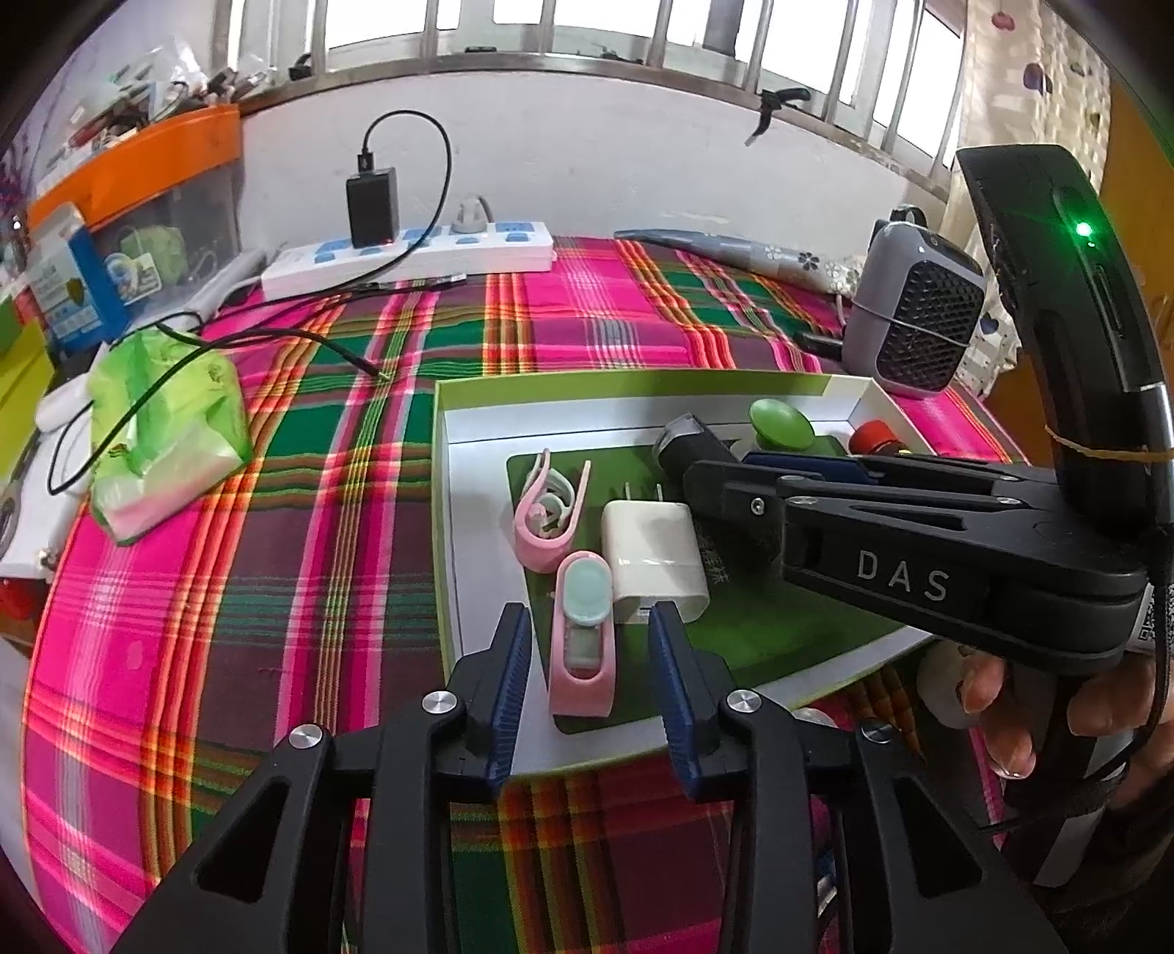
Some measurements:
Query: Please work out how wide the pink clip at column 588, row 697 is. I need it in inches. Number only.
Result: 0.7
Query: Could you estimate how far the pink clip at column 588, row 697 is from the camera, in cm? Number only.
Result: 11.4
